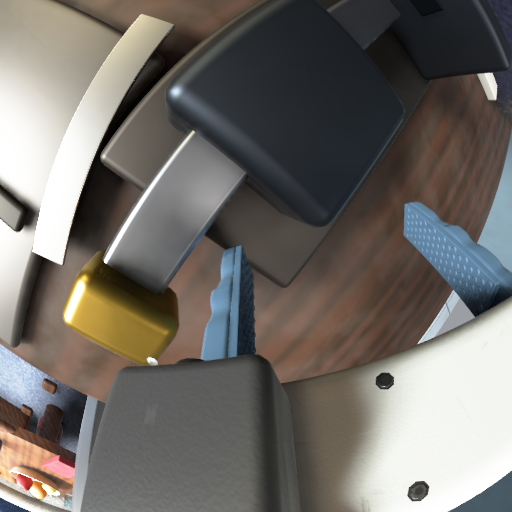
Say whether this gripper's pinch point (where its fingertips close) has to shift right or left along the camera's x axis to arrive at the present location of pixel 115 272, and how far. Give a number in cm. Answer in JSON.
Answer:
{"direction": "left", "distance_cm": 5.9}

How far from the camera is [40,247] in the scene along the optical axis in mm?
117

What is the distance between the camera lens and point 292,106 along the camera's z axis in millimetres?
85

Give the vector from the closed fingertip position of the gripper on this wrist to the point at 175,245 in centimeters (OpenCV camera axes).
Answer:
(-3.2, -0.7, -3.4)

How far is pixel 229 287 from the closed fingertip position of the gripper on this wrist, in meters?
0.038

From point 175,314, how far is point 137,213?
0.049 m

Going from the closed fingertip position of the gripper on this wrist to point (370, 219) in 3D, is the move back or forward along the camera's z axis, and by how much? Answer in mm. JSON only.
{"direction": "forward", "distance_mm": 81}

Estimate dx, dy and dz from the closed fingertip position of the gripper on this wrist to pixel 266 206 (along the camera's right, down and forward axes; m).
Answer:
(0.011, -0.034, 0.014)

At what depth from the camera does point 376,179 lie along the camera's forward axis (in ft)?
0.672

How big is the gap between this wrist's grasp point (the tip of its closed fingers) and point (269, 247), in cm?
2.9

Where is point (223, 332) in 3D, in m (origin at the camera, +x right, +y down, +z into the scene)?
(-0.011, 0.027, 0.081)

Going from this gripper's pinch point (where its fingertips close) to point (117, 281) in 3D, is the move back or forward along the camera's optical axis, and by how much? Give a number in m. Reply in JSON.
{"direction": "back", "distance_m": 0.046}

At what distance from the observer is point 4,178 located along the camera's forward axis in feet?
0.308

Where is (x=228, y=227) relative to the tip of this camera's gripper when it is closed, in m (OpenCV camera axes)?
(-0.013, -0.020, 0.011)

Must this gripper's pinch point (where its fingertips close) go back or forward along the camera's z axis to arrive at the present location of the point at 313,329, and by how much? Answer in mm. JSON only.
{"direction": "forward", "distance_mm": 103}

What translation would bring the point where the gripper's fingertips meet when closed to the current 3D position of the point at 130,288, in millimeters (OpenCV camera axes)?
(-51, 12, -43)

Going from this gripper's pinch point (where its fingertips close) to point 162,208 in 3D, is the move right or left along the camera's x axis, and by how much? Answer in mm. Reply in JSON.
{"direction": "left", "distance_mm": 36}

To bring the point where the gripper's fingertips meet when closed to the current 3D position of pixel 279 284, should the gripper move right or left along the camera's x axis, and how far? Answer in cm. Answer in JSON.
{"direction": "right", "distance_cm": 2.1}

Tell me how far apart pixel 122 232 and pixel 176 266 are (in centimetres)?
3.0

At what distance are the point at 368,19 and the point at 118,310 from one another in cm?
21.8
